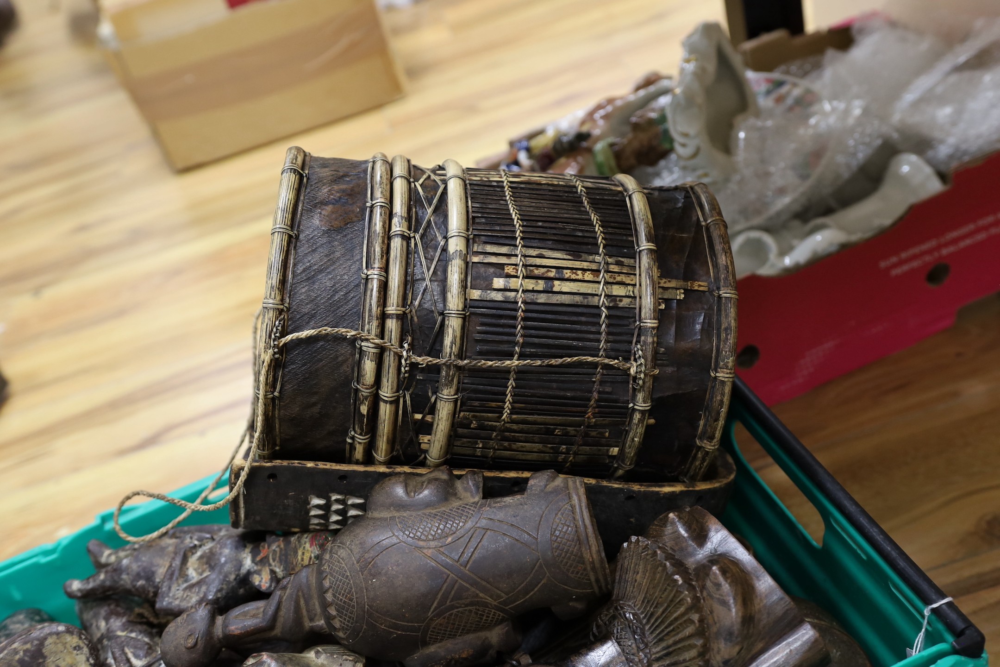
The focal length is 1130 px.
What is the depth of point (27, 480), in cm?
115.5
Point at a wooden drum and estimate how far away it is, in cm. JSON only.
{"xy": [494, 320], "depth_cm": 75.3}
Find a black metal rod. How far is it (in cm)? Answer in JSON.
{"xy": [863, 523], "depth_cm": 75.2}
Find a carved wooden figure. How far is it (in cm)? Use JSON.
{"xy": [197, 568], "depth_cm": 84.1}
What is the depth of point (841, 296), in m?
1.01
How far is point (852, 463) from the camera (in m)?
0.98
